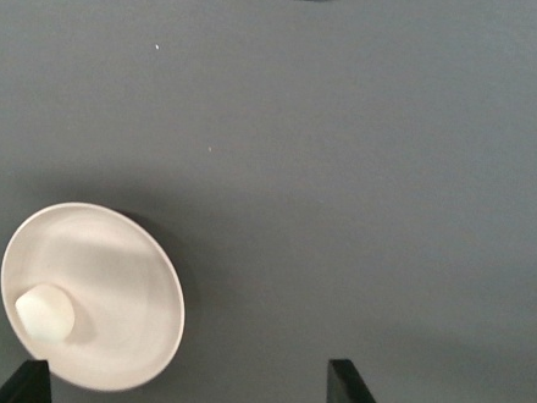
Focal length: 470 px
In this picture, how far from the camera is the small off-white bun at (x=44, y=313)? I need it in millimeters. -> 494 mm.
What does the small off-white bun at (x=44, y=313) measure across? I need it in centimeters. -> 5.7 cm.
